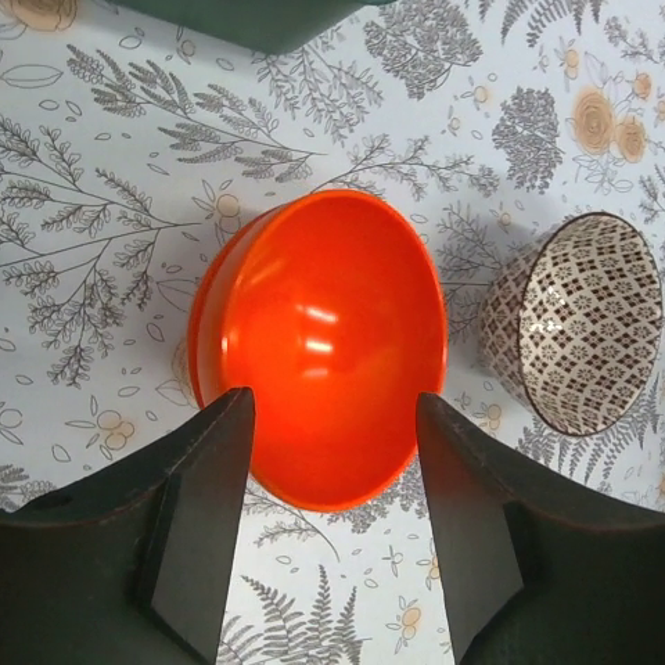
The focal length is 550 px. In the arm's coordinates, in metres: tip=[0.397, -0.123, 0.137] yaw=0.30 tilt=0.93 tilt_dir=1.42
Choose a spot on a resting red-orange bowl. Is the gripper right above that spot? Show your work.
Resting red-orange bowl: at (319, 308)
Where the gripper would land: (246, 374)
Offset right in the image: about 0.033 m
Offset up in the image: about 0.024 m
Image right, in the arm's axes = (cos(yaw), sin(yaw)) = (cos(0.30), sin(0.30)) = (0.955, 0.296)
Image up, in the arm's axes = (-sin(yaw), cos(yaw)) = (-0.296, 0.955)
Move = offset right * image right + offset up * image up = 0.033 * (0.955, 0.296) + 0.024 * (-0.296, 0.955) = (0.024, 0.033) m
New position = tip + move = (0.397, -0.123) + (0.024, 0.033) = (0.421, -0.090) m
Distance to move = sqrt(0.024^2 + 0.033^2) = 0.041 m
Lined up (within 0.02 m)? 0.041 >= 0.02, so no
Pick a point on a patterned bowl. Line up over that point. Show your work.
Patterned bowl: at (572, 311)
Where the gripper would land: (246, 374)
Offset right in the image: about 0.219 m
Offset up in the image: about 0.021 m
Image right, in the arm's axes = (cos(yaw), sin(yaw)) = (cos(0.30), sin(0.30)) = (0.955, 0.296)
Image up, in the arm's axes = (-sin(yaw), cos(yaw)) = (-0.296, 0.955)
Move = offset right * image right + offset up * image up = 0.219 * (0.955, 0.296) + 0.021 * (-0.296, 0.955) = (0.203, 0.085) m
New position = tip + move = (0.397, -0.123) + (0.203, 0.085) = (0.600, -0.038) m
Distance to move = sqrt(0.203^2 + 0.085^2) = 0.220 m
Lined up before moving (within 0.02 m)? 0.220 >= 0.02, so no
